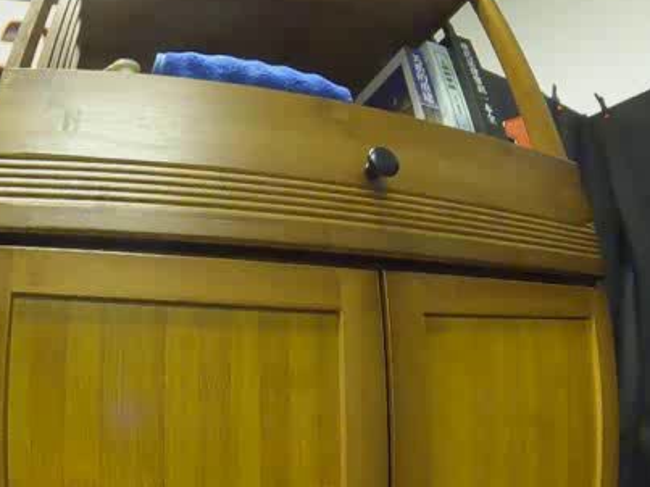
**Give me the depth of point (231, 399). (Unit: inches)**
Approx. 11.1 inches.

**Say how far point (10, 389) is from the blue cloth seen at (249, 73). (Unit: inches)**
Approx. 13.3 inches.

**Is there a wooden shoe cabinet in this image? Yes or no?**
Yes.

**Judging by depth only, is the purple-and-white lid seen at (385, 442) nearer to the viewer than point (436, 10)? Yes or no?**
Not visible.

